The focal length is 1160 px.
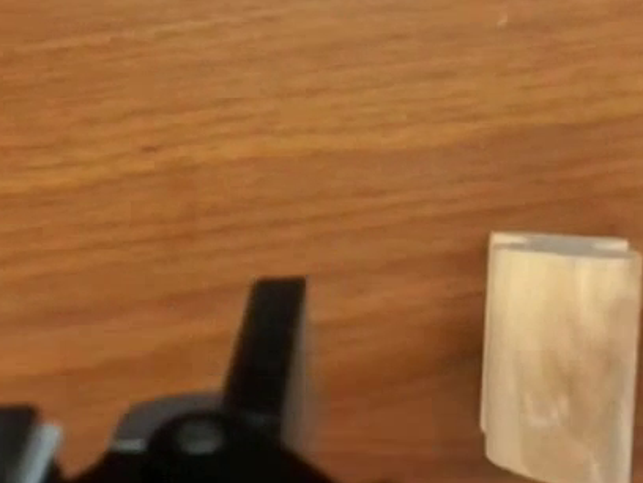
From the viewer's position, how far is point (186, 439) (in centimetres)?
11.5

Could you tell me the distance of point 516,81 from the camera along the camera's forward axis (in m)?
0.268

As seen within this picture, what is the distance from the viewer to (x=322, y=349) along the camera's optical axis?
0.949ft

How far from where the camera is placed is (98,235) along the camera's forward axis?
0.292m

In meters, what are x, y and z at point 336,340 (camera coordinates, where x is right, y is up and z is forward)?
(0.004, -0.024, 0.288)

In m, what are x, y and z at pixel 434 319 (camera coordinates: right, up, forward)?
(0.028, -0.019, 0.283)

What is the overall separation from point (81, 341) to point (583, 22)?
0.147m

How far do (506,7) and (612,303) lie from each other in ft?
0.243

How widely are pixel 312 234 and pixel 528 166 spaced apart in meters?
0.055

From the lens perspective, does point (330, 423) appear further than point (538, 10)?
Yes

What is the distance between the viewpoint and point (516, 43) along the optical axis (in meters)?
0.266

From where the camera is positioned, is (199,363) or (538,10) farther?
(199,363)

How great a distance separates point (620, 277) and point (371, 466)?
88mm

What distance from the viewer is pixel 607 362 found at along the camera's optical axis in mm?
244

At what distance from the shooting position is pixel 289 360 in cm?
13.2

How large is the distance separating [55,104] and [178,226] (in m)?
0.041

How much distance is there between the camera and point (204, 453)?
0.113m

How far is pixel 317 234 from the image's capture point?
0.283 metres

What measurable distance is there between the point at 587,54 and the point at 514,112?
0.022 m

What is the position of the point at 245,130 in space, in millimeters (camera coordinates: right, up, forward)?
(-18, 27, 280)
